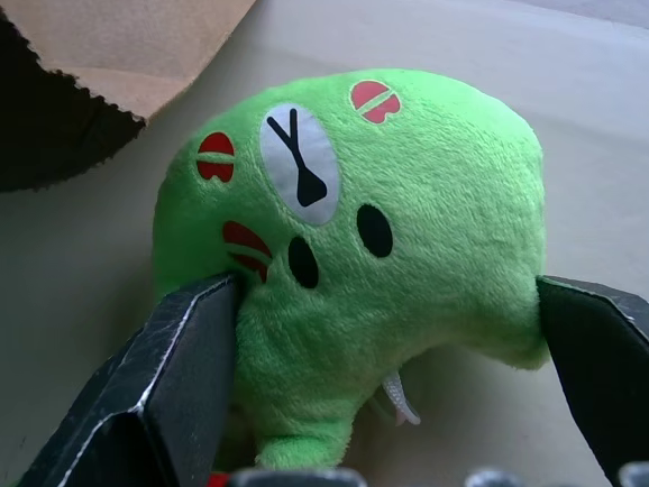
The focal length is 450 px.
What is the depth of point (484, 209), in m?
0.089
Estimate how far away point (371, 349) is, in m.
0.088
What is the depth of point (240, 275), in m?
0.097
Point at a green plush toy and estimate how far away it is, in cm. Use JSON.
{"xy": [359, 250], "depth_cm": 8.6}
